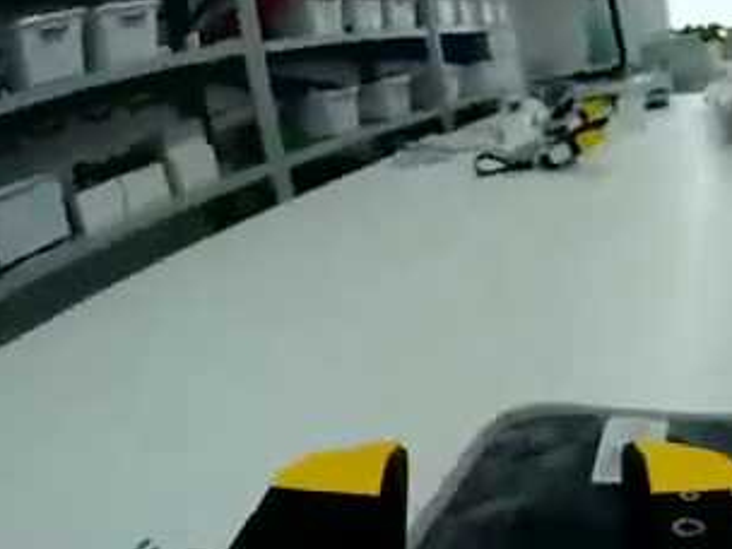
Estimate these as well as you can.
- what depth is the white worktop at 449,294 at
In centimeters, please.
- 43.4 cm.
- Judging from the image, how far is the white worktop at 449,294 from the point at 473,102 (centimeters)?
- 352.9 cm.
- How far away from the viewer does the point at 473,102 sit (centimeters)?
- 363.3 cm.
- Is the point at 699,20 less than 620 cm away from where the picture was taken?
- Yep.
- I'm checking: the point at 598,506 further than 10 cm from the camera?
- Yep.
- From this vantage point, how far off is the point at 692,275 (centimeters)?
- 33.8 cm.
